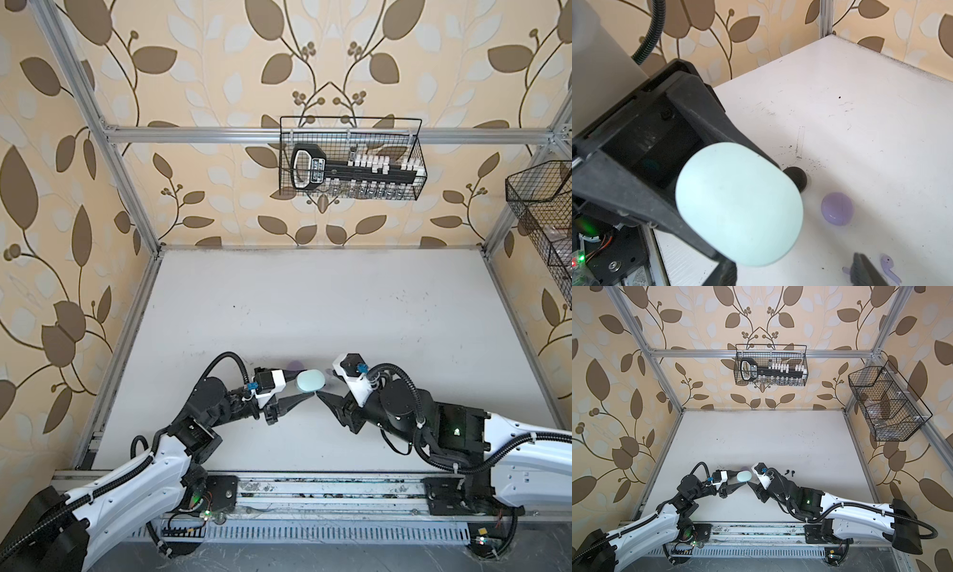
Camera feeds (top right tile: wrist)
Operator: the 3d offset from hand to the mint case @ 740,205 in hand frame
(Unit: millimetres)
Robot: In the tool frame, the mint case @ 740,205 is offset from the fingertips by 23 mm left, 24 mm up and 11 mm forward.
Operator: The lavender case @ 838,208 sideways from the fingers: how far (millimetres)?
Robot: Taken left-right from the claw, the lavender case @ 838,208 is located 68 mm right.
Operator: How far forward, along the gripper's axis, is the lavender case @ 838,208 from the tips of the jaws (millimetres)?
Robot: In the pointing direction, the distance still to close between the jaws and the lavender case @ 838,208 is 181 mm.
